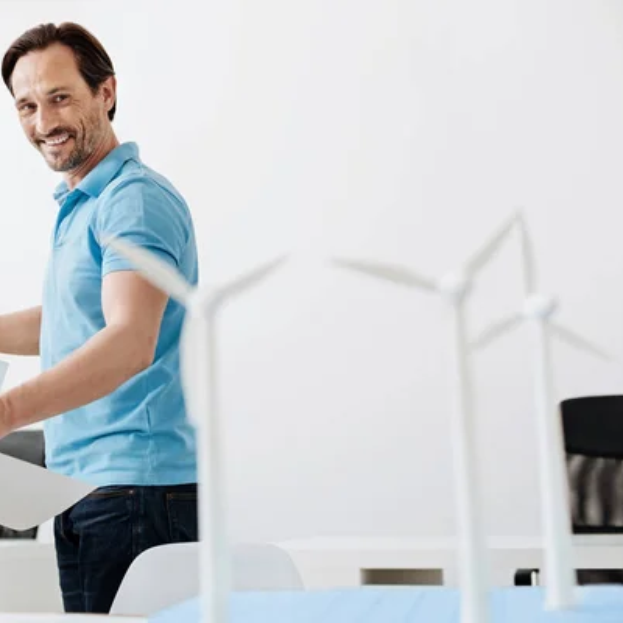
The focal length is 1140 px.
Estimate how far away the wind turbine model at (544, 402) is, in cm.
85.2
